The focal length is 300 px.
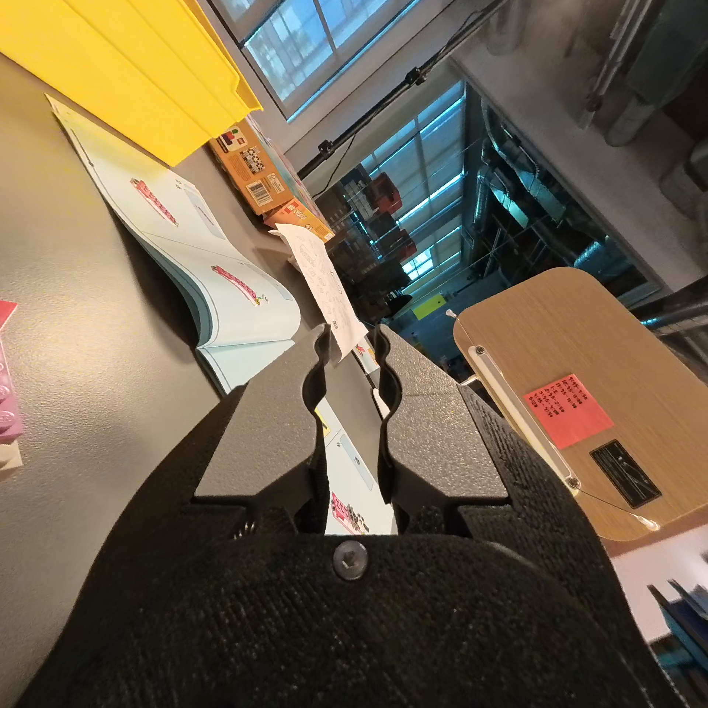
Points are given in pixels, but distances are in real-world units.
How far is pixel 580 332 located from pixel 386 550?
0.500m

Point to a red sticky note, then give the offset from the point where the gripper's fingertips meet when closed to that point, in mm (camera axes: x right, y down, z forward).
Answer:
(567, 412), offset (283, 90, 240)

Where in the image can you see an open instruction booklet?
(214, 268)

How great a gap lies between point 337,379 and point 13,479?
0.284m

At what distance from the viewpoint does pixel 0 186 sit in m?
0.130

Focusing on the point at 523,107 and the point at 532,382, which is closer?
the point at 532,382

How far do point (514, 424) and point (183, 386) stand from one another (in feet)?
1.294

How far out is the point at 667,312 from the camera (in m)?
2.558

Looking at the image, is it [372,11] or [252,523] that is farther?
[372,11]

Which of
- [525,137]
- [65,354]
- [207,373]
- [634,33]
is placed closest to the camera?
[65,354]

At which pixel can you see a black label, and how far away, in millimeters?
(624, 473), 357 millimeters

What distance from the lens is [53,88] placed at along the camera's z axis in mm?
197

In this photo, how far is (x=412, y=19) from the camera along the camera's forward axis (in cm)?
277.3

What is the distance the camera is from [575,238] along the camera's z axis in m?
3.728

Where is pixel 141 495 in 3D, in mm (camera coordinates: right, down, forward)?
(-46, 31, 64)

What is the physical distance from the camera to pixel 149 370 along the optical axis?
14.4cm

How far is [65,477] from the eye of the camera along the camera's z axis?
3.80 inches

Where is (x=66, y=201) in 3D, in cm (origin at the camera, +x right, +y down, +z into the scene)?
(-15.1, -8.0, 15.6)

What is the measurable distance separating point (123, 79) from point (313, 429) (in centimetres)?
28.6

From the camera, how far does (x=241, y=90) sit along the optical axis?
26.6cm
